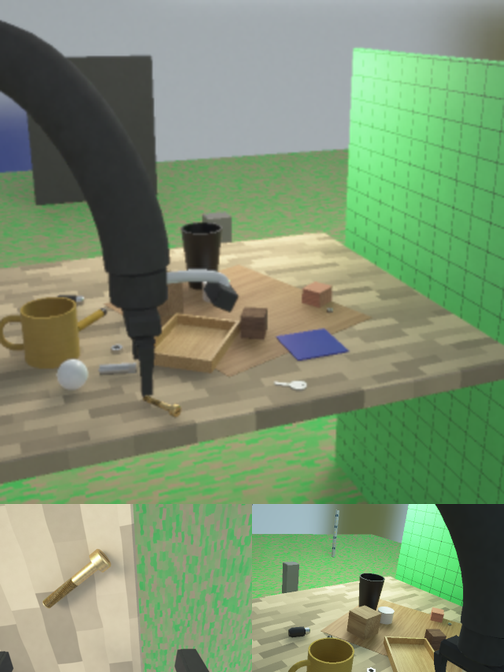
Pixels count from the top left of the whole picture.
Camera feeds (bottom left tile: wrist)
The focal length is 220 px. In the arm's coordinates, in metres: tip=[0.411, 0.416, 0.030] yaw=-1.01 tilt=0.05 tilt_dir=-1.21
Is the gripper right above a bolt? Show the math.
Bolt: at (87, 570)
Spot straight below the gripper: (95, 602)
Error right in the image: about -0.004 m
Error up in the image: about 0.032 m
Image right, in the arm's axes = (cos(yaw), sin(yaw)) = (cos(-1.01), sin(-1.01)) = (0.532, -0.847)
Image up, in the arm's axes = (-sin(yaw), cos(yaw)) = (0.847, 0.532)
Move = error right * image right + error up * image up = -0.004 * (0.532, -0.847) + 0.032 * (0.847, 0.532) = (0.025, 0.020) m
New position = tip + move = (0.411, 0.416) + (0.025, 0.020) = (0.436, 0.436) m
Length of the move = sqrt(0.025^2 + 0.020^2) = 0.032 m
Lined up (within 0.02 m)? 0.032 >= 0.02, so no
